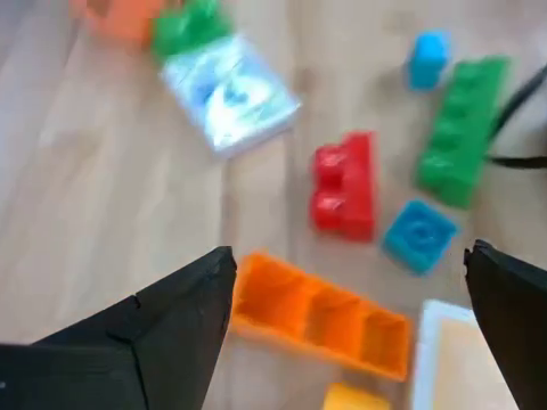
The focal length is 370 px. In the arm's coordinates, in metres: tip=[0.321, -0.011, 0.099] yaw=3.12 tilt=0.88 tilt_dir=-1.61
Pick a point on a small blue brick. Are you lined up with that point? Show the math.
Small blue brick: pixel (421, 232)
Going straight down, the gripper lands at: (340, 326)
Offset right in the picture ≈ 0.050 m
Offset up in the picture ≈ 0.055 m
Picture right, in the arm's axes = (cos(yaw), sin(yaw)) = (cos(3.12), sin(3.12)) = (-1.000, 0.022)
Picture up, in the arm's axes = (-sin(yaw), cos(yaw)) = (-0.022, -1.000)
Move = offset right * picture right + offset up * picture up = 0.050 * (-1.000, 0.022) + 0.055 * (-0.022, -1.000) = (-0.051, -0.054) m
Target = tip + move = (0.321, -0.011) + (-0.051, -0.054) = (0.270, -0.065) m
Length of the move = sqrt((-0.051)^2 + (-0.054)^2) = 0.074 m
Lined up (within 0.02 m)? 0.074 >= 0.02, so no
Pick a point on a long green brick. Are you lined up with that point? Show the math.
Long green brick: pixel (454, 155)
Going straight down, the gripper lands at: (340, 326)
Offset right in the picture ≈ 0.075 m
Offset up in the picture ≈ 0.106 m
Picture right, in the arm's axes = (cos(yaw), sin(yaw)) = (cos(3.12), sin(3.12)) = (-1.000, 0.022)
Picture up, in the arm's axes = (-sin(yaw), cos(yaw)) = (-0.022, -1.000)
Move = offset right * picture right + offset up * picture up = 0.075 * (-1.000, 0.022) + 0.106 * (-0.022, -1.000) = (-0.077, -0.104) m
Target = tip + move = (0.321, -0.011) + (-0.077, -0.104) = (0.244, -0.115) m
Length of the move = sqrt((-0.077)^2 + (-0.104)^2) = 0.129 m
Lined up (within 0.02 m)? 0.129 >= 0.02, so no
